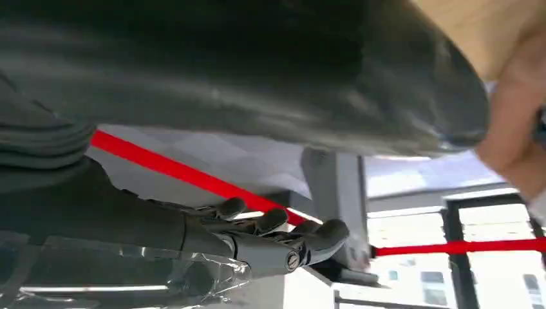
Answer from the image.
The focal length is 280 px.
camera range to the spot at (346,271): 87.7 centimeters
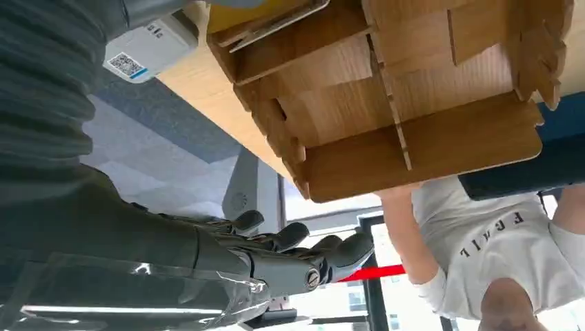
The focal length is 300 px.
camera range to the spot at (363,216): 286.3 centimeters
